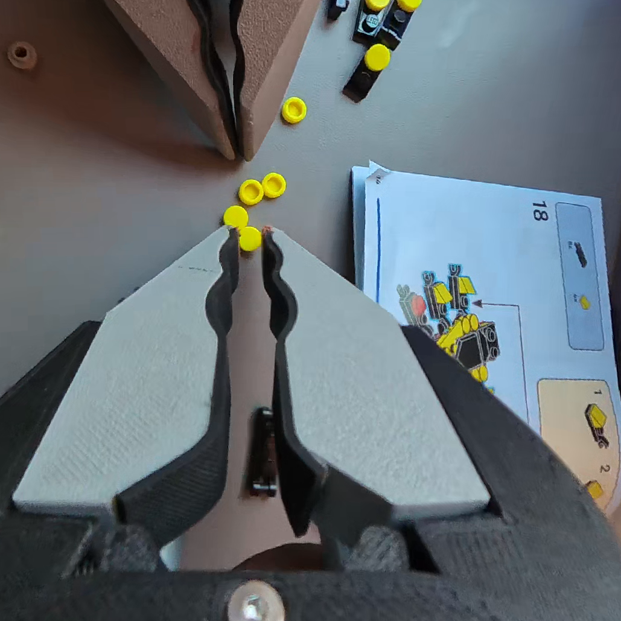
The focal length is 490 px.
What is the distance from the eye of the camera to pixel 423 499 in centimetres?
6.9

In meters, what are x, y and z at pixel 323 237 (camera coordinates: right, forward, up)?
(0.003, 0.167, 0.026)

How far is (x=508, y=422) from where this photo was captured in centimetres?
8.2

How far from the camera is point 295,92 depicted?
0.160 metres

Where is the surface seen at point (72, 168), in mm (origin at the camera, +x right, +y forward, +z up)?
(-74, 139, 44)

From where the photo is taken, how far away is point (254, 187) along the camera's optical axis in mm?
156

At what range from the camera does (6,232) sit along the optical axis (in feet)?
0.441

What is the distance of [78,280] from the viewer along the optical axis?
142mm

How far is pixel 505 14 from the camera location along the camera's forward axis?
18.3 centimetres

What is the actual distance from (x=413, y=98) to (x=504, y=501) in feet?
0.476

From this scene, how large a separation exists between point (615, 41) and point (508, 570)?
0.214 m

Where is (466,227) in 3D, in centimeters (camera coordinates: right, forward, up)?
(5.3, 17.6, 3.0)

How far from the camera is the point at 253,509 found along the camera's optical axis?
16.6 cm

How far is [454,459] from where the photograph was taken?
0.075m
